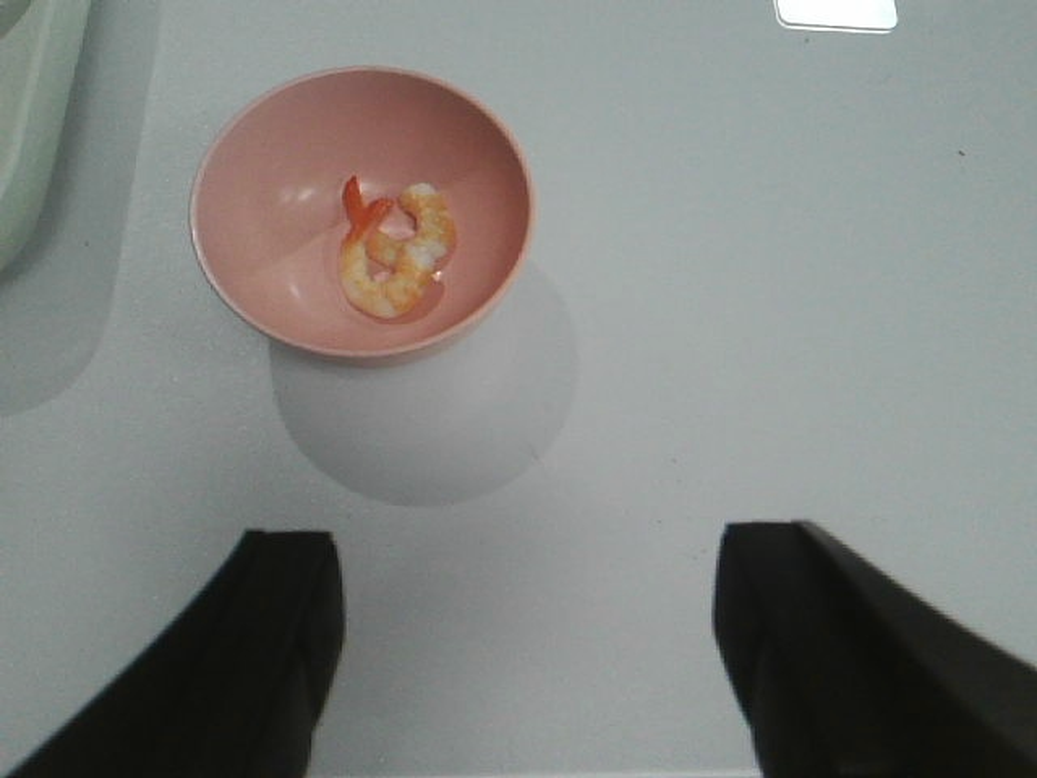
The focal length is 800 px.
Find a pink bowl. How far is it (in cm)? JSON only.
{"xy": [379, 125], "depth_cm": 35.8}
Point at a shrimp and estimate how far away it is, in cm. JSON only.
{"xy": [386, 299], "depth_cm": 35.3}
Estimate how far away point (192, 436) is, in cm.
33.9
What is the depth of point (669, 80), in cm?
42.9
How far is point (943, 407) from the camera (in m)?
0.37
